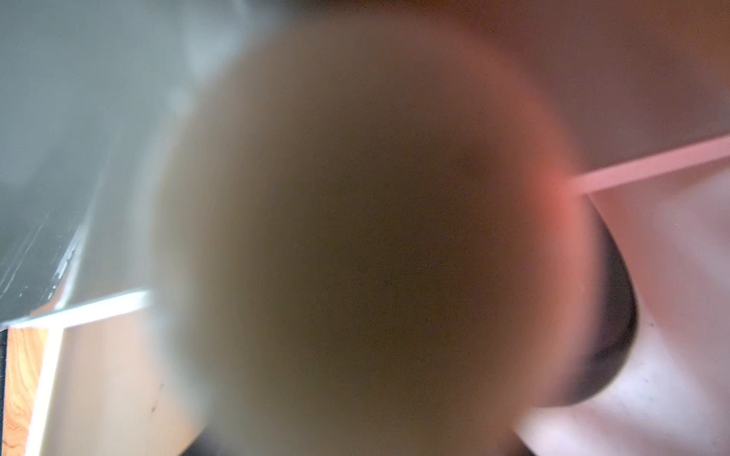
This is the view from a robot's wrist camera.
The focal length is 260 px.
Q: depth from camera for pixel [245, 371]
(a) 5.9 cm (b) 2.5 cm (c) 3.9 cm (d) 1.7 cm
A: a
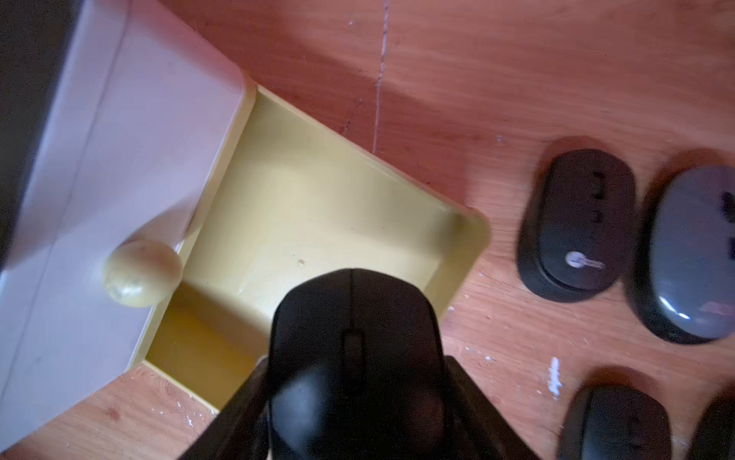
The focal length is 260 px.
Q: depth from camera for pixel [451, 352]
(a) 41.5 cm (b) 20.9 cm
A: b
